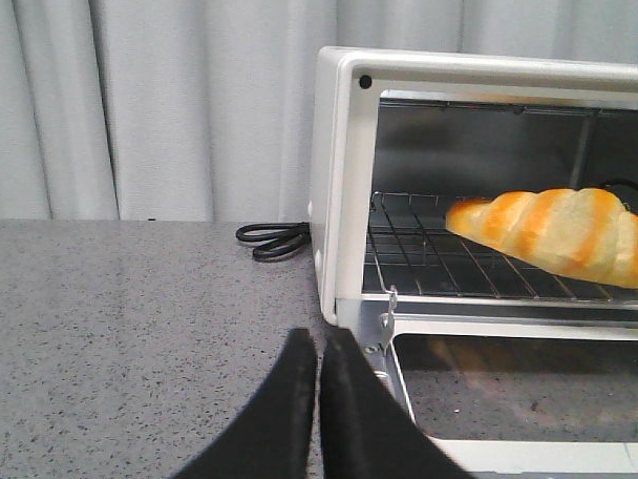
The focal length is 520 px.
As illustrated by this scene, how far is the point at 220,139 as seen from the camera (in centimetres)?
59.8

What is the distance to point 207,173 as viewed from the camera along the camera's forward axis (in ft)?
1.982

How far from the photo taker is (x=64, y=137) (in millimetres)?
575

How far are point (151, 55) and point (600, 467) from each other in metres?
0.525

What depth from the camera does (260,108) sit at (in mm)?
585

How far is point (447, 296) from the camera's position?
376 mm

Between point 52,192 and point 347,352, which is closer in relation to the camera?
point 347,352

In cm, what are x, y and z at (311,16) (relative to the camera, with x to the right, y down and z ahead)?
(-0.8, -23.6, 54.0)

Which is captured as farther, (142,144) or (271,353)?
(142,144)

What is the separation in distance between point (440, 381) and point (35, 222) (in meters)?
0.491

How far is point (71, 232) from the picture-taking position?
0.574m

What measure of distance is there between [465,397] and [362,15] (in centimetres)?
43.0

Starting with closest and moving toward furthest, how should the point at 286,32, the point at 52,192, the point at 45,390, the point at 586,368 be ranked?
the point at 45,390
the point at 586,368
the point at 286,32
the point at 52,192

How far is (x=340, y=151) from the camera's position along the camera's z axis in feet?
1.033

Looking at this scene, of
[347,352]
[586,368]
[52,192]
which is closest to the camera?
[347,352]

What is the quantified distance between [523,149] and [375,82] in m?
0.308

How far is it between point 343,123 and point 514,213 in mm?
132

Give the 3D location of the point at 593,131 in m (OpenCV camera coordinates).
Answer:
(0.285, -0.112, 0.537)

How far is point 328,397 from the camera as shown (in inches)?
3.54

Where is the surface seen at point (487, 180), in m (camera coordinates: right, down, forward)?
(0.184, -0.065, 0.564)

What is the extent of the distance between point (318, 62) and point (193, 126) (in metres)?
0.174

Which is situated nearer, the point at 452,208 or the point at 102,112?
the point at 452,208

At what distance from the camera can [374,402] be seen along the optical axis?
0.082 meters
